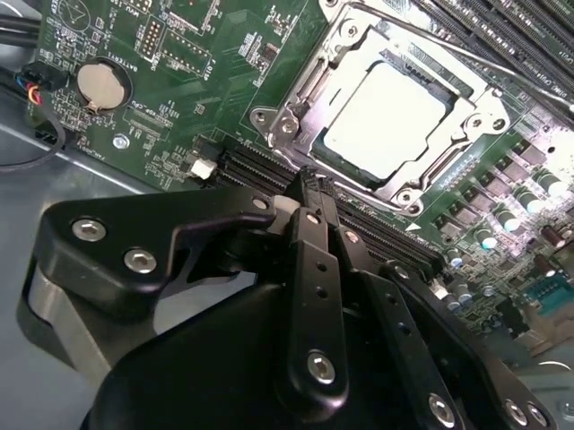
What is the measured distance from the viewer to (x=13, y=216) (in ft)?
0.448

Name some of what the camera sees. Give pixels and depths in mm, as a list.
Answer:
- cpu (385, 116): 153 mm
- cover (421, 184): 175 mm
- thin lever (471, 55): 143 mm

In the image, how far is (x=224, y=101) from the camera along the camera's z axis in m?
0.160

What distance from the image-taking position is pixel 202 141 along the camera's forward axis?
0.170 m

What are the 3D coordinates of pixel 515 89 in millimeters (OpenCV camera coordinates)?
(100, -54, 153)

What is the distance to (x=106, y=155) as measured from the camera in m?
0.177

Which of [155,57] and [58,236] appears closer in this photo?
[58,236]

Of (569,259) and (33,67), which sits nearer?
(33,67)

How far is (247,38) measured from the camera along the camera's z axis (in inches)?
5.69

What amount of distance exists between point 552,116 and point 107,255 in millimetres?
186

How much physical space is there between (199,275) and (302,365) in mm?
49

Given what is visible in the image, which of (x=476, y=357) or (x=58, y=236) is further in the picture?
(x=476, y=357)

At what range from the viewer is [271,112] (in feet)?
0.528

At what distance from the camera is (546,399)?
180mm

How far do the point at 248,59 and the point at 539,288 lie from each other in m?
0.214

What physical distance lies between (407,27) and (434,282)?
0.134 metres

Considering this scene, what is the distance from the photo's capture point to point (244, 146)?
0.169 metres

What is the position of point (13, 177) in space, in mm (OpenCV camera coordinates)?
(-114, -15, 148)
